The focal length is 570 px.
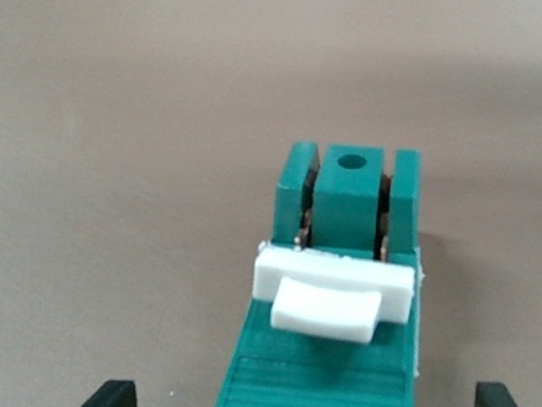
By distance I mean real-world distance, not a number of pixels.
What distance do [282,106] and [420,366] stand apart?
0.18 metres

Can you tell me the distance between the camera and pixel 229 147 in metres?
0.28

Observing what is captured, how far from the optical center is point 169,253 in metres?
0.22

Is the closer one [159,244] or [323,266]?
[323,266]

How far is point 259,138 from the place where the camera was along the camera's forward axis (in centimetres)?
28.7

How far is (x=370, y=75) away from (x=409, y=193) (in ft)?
0.68

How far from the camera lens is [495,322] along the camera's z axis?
0.18 metres

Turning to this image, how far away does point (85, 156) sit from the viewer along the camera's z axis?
281mm

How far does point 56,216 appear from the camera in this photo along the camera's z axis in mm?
241

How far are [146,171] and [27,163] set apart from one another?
57 millimetres

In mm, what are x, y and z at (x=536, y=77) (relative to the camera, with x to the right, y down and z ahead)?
(164, -78, 333)

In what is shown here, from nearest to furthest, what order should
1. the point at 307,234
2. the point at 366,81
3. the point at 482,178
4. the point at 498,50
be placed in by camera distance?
1. the point at 307,234
2. the point at 482,178
3. the point at 366,81
4. the point at 498,50

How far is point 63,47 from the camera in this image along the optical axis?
1.350 ft

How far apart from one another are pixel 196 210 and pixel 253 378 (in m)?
0.12

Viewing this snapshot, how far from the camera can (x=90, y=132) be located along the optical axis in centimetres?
30.1

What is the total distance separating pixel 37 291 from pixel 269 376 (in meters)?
0.11

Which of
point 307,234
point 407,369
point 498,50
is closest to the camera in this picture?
point 407,369

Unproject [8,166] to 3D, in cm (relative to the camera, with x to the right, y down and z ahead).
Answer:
(-12.0, -1.7, 27.7)

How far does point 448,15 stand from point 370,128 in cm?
20.9

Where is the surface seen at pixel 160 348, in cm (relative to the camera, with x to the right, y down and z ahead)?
(-3.3, 4.4, 17.9)

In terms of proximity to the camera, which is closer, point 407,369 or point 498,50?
point 407,369

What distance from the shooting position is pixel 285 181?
0.540 ft

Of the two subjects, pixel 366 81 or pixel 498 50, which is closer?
pixel 366 81
